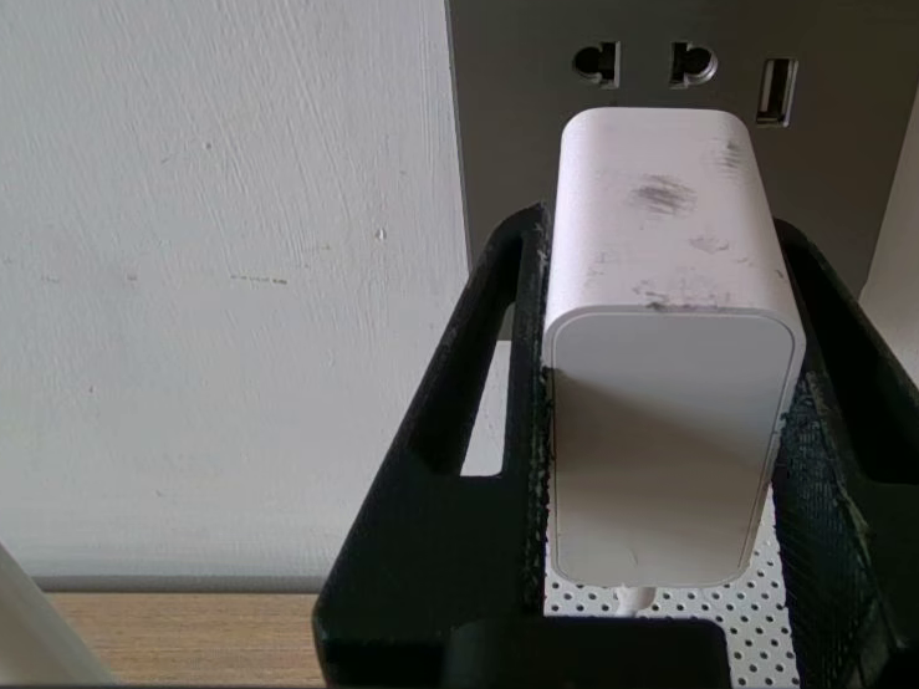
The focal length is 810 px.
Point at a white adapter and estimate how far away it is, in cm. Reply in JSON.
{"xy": [670, 311], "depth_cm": 8.8}
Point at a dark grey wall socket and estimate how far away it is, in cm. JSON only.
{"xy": [840, 62], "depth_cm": 14.5}
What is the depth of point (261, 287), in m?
0.18
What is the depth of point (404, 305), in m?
0.18
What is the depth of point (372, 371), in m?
0.20
